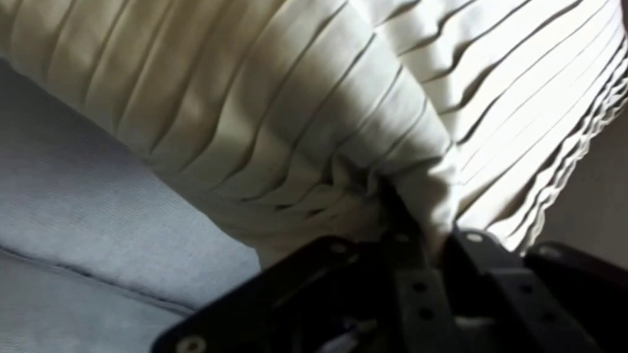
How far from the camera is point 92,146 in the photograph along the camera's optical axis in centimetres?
28.3

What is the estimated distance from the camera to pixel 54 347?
0.25 metres

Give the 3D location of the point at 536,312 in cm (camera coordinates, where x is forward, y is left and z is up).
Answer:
(9.0, -4.4, -2.7)

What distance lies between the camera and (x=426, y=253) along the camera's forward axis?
121 mm

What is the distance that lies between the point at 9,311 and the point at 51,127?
104 mm

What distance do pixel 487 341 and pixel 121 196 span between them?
10.51 inches

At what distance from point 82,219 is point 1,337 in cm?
8.2

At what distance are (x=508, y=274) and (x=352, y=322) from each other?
0.143 ft

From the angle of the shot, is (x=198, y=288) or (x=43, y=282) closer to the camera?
(x=43, y=282)

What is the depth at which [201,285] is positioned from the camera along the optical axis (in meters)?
0.35

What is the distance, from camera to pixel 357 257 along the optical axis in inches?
4.72

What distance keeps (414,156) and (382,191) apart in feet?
0.06

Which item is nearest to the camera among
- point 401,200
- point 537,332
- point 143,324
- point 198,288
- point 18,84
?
point 537,332

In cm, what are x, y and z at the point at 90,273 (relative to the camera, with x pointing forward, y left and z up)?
(30.5, 14.9, -6.5)

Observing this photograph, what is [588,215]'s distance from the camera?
0.37 m

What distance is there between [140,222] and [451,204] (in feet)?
0.80

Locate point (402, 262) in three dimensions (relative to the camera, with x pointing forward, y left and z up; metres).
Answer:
(0.111, -0.022, -0.021)

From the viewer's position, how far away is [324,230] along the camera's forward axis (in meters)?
0.15

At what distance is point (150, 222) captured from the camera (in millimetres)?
316

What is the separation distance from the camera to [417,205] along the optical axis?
0.13 meters

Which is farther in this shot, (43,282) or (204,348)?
(43,282)

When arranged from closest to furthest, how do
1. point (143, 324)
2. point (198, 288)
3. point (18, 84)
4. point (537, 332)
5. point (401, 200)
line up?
point (537, 332), point (401, 200), point (18, 84), point (143, 324), point (198, 288)

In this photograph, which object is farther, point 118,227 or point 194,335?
point 118,227
